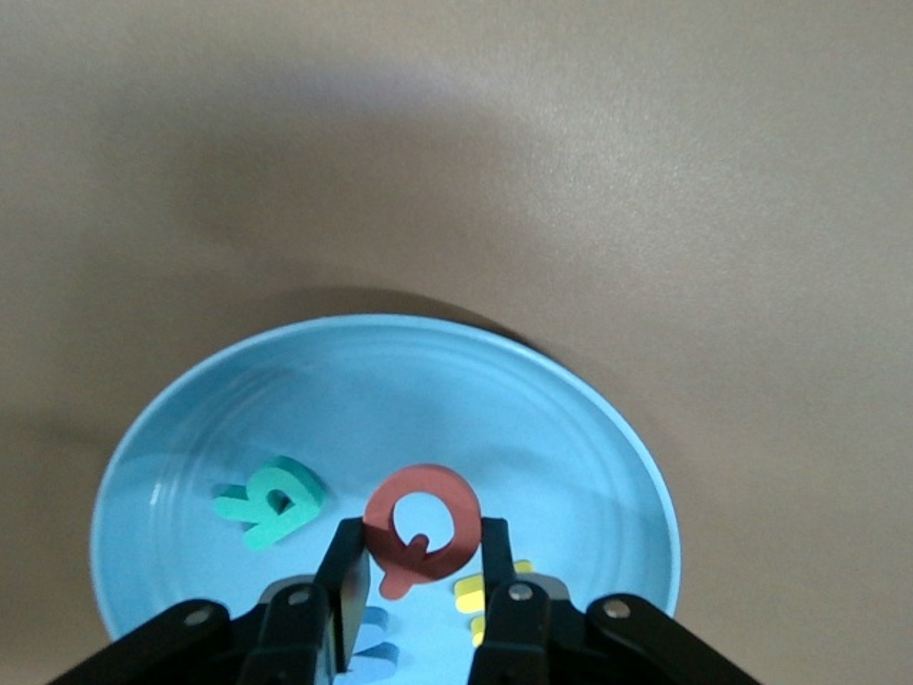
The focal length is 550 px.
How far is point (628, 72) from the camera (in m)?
0.159
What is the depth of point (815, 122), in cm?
16.3
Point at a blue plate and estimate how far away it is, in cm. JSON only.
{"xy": [368, 396], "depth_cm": 18.6}
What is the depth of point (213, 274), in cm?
17.5
